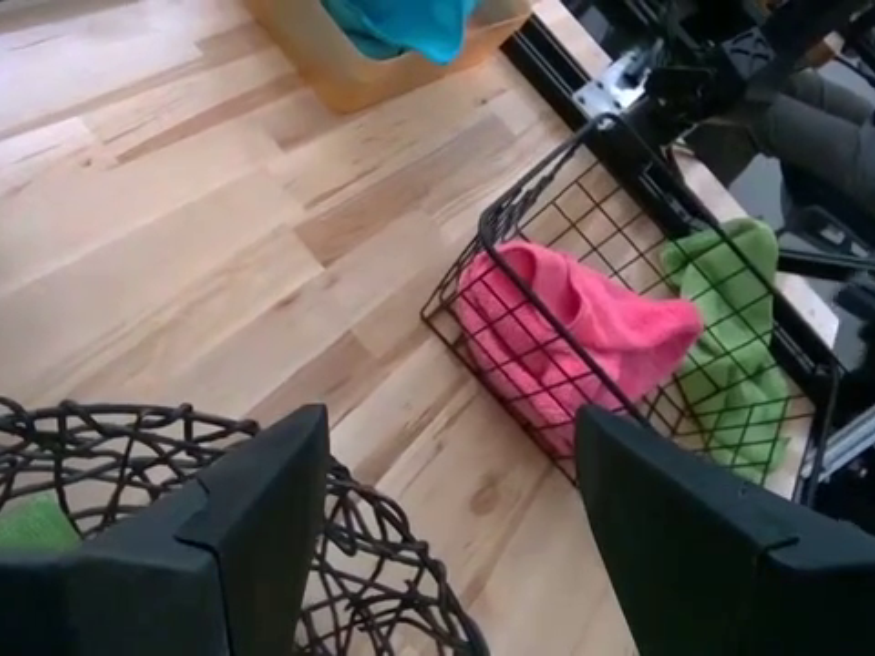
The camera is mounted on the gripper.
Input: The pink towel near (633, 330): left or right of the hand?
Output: Right
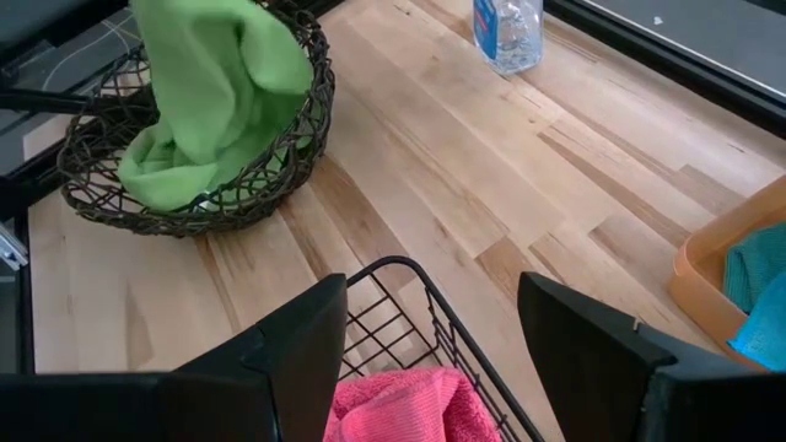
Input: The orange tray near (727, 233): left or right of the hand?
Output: Right
